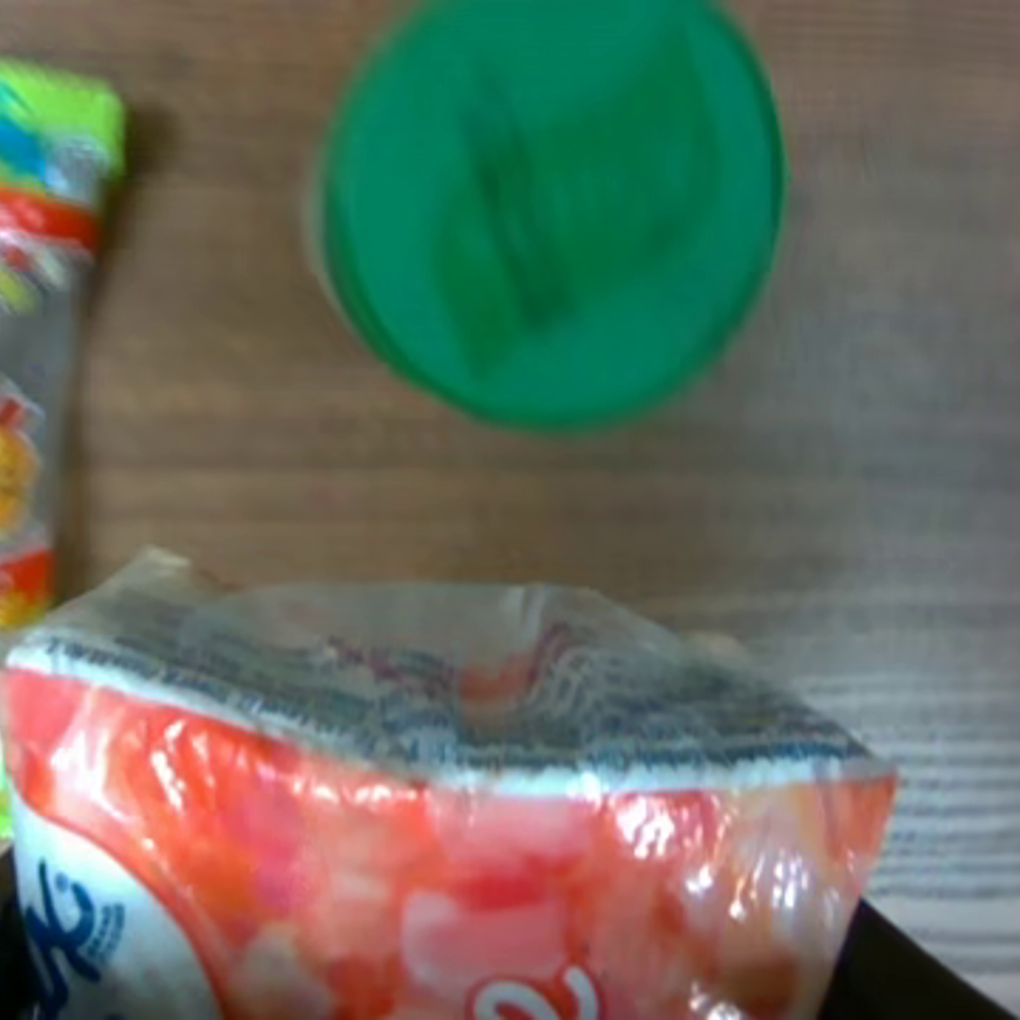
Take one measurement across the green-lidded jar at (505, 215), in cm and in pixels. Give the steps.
True size ≈ 6.6 cm
Edges: (318, 215), (783, 215)
Apparent size = 783 - 318 = 465 px
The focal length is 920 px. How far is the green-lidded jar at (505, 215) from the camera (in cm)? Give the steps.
Distance from the camera = focal length × true size / apparent size = 920 × 6.6 / 465 = 13.1 cm
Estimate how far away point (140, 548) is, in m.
0.216
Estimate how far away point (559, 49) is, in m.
0.120
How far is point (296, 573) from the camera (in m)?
0.223
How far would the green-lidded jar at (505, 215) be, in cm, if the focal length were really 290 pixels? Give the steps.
Distance from the camera = focal length × true size / apparent size = 290 × 6.6 / 465 = 4.1 cm
